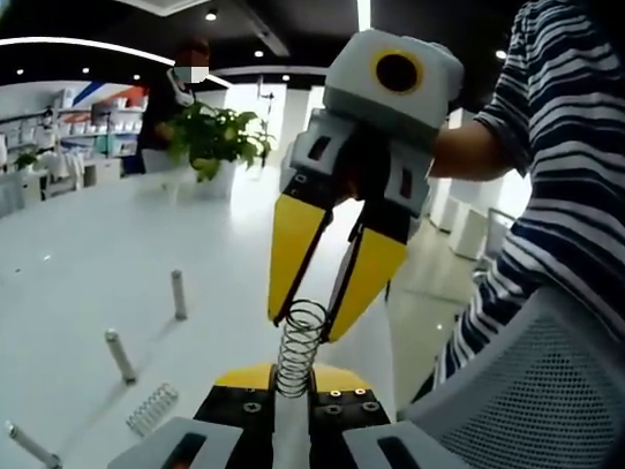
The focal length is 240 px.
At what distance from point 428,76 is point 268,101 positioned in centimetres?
249.2

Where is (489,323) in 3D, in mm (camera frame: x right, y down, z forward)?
(164, 77, 169)

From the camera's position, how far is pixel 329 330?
0.269ft

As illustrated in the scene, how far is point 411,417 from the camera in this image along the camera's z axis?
15.4 cm

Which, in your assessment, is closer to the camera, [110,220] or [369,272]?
[369,272]

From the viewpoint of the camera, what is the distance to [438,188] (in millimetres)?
4623

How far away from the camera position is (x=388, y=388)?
0.620ft

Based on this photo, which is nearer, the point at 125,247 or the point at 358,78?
the point at 358,78

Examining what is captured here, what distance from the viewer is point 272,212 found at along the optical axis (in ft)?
2.27

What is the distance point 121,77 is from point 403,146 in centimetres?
558.6

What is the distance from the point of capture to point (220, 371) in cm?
17.9

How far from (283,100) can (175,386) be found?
5.35 meters

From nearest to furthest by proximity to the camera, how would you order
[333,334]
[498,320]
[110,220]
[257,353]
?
[333,334] < [498,320] < [257,353] < [110,220]

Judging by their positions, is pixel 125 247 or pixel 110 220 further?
pixel 110 220

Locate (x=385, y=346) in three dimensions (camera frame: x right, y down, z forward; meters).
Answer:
(0.085, 0.125, 0.247)

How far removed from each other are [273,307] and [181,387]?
0.15 meters

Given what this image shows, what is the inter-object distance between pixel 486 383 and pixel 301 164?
0.627ft

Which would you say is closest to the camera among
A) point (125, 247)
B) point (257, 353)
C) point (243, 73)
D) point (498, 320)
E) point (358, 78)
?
point (358, 78)

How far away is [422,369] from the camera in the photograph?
4.243 feet

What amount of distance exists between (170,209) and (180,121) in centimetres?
32.9

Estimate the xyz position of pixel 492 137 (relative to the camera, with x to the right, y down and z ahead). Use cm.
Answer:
(26.4, -14.5, 26.4)

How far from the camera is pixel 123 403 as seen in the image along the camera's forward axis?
0.11m

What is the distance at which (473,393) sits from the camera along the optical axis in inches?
4.82
